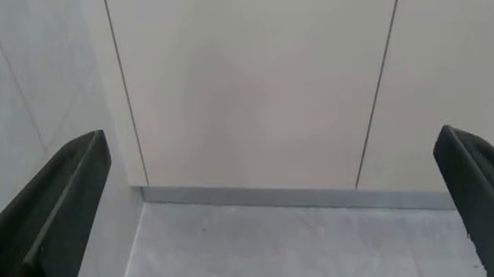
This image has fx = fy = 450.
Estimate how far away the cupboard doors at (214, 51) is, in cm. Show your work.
True span ≈ 38.2 cm
Edge pixels: (118, 51), (382, 51)
Span in pixels = 382 - 118 = 264 px
Distance from the camera = focal length × true span / span in pixels = 450 × 38.2 / 264 = 65.1 cm
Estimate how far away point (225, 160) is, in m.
0.79
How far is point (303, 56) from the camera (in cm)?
64.8
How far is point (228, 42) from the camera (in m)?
0.64
